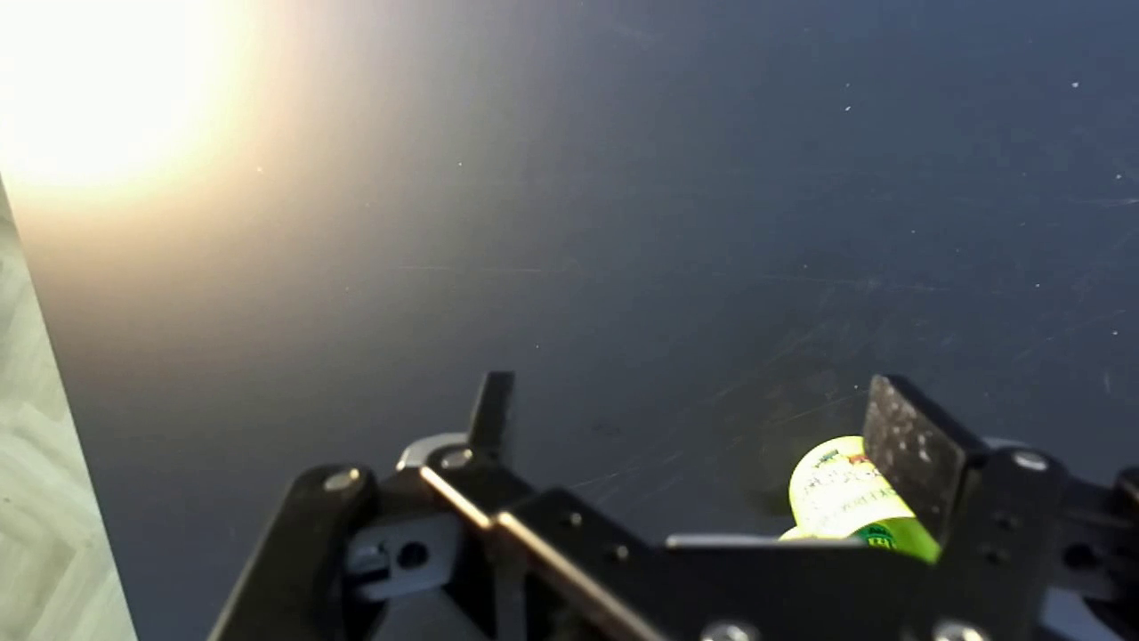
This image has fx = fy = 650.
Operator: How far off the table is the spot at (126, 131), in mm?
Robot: It's 0 mm up.
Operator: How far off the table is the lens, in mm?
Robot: The camera is at 418 mm.
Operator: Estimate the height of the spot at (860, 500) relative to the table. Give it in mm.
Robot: It's 76 mm up.
